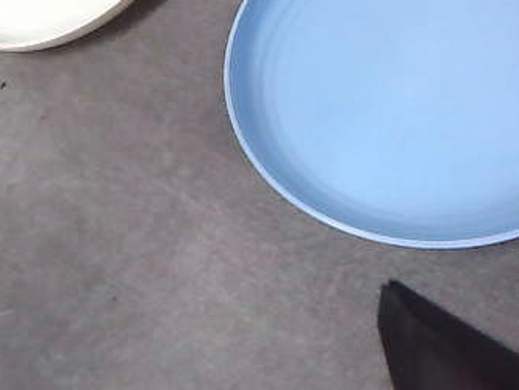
(1) Which side of the image centre is crowded by the blue plate at (440, 57), right or left?
Solution: right
(2) After mirroring the image top-to-bottom, is the blue plate at (440, 57) on the right or left side?
Solution: right
